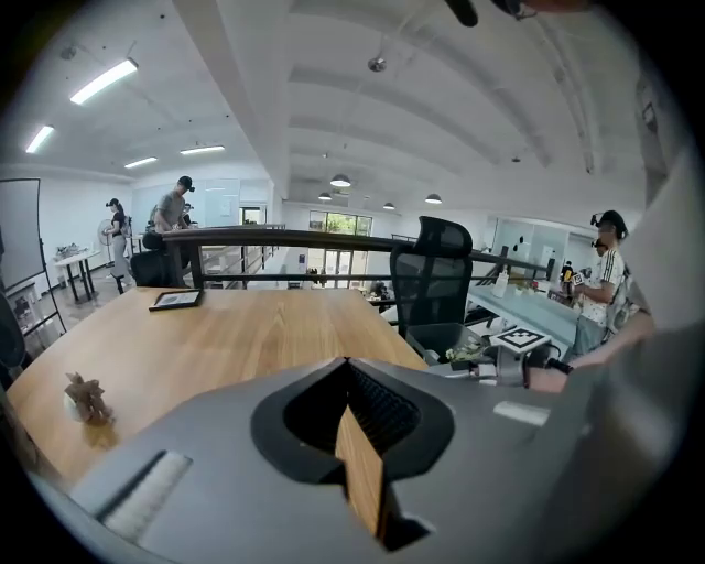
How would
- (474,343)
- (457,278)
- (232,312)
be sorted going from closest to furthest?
(232,312) → (474,343) → (457,278)

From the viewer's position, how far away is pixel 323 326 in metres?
0.515

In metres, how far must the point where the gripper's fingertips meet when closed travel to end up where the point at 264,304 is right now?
0.599

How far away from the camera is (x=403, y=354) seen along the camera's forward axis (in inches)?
16.51

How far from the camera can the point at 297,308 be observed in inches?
23.86

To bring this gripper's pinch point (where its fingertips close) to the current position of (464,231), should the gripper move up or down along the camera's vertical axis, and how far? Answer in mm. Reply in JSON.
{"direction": "up", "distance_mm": 285}

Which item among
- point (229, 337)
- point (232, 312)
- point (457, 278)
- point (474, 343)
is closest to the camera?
point (229, 337)

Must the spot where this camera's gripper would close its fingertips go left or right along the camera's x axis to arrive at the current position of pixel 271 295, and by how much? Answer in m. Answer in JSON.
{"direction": "left", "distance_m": 0.346}

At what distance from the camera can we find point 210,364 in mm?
292

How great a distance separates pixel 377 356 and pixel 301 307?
0.342 m

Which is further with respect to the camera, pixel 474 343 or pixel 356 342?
pixel 474 343

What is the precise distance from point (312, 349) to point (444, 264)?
0.705 m

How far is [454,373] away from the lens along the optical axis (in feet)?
0.576

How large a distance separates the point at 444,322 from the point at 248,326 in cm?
85.7

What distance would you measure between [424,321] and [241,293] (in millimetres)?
849

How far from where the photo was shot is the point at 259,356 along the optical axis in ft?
1.159

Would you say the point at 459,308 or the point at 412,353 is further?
the point at 459,308

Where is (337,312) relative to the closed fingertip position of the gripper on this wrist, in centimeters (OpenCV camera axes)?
(-5.3, 7.5, 50.7)

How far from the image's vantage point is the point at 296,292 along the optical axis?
74.9 cm

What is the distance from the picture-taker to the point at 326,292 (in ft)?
2.577

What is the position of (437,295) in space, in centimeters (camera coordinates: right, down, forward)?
(43.1, 8.5, 75.1)

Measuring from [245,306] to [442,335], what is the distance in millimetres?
866

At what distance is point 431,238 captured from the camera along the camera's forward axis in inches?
26.17

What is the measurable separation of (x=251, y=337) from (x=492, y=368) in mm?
526

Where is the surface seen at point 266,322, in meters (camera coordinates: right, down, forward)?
(-0.269, 0.142, 0.494)

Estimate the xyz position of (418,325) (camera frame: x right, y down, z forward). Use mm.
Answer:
(305, 210, 693)

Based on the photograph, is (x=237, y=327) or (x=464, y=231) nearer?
(x=237, y=327)
